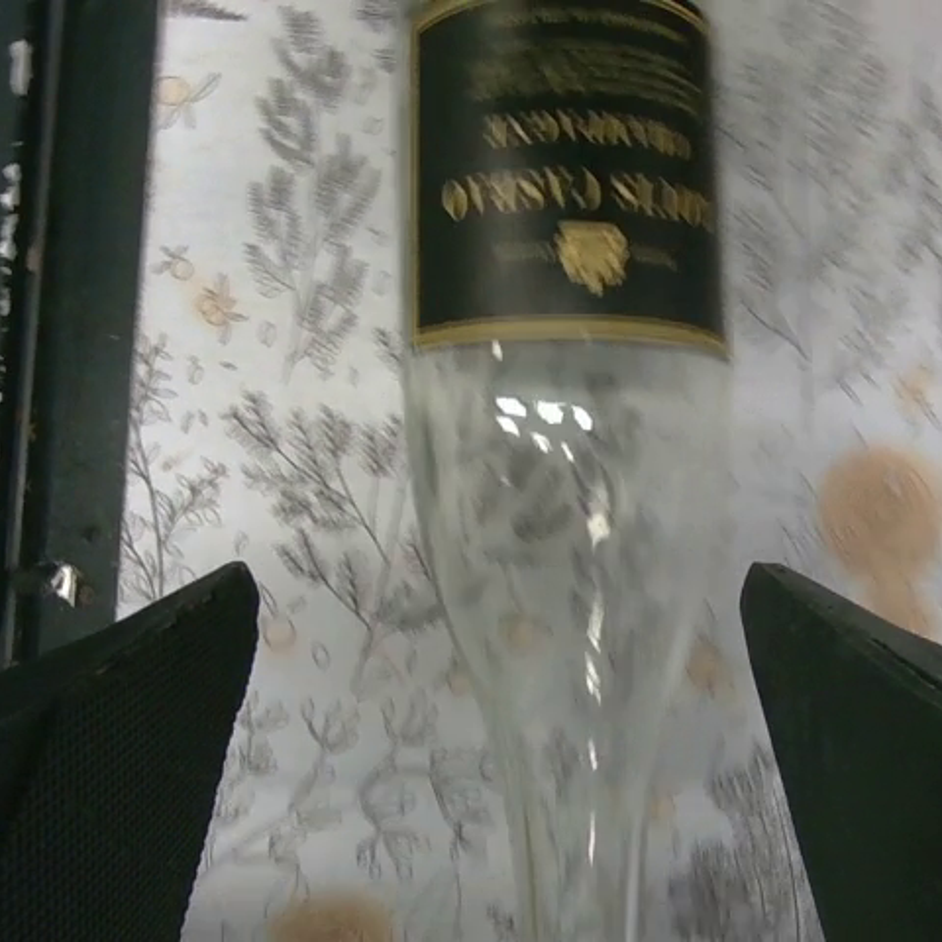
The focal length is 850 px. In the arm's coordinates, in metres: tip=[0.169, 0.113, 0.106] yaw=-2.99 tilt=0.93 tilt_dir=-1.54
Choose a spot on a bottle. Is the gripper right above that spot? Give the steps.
Bottle: pixel (564, 313)
Where the gripper would land: (445, 558)
Gap right in the image ≈ 0.018 m
Gap up in the image ≈ 0.055 m
Image right, in the arm's axes = (cos(yaw), sin(yaw)) = (cos(-2.99), sin(-2.99)) = (-0.989, -0.151)
Image up, in the arm's axes = (-sin(yaw), cos(yaw)) = (0.151, -0.989)
Move = gap right × image right + gap up × image up = 0.018 × (-0.989, -0.151) + 0.055 × (0.151, -0.989) = (-0.009, -0.057) m
Target = tip + move = (0.169, 0.113) + (-0.009, -0.057) = (0.160, 0.056) m
Distance to move = √((-0.009)² + (-0.057)²) = 0.058 m
Lined up (within 0.02 m)? 0.058 ≥ 0.02, so no
